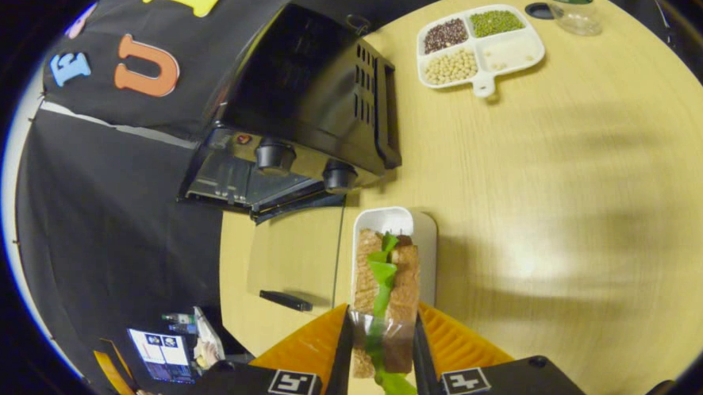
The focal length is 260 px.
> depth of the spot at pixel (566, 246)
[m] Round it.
0.15 meters
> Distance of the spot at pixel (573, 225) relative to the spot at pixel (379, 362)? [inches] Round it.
7 inches
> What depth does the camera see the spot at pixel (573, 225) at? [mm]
149 millimeters
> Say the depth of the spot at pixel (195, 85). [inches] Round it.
27 inches
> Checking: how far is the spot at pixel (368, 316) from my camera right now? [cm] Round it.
12 centimeters
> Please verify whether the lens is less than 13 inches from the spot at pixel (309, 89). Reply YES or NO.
YES
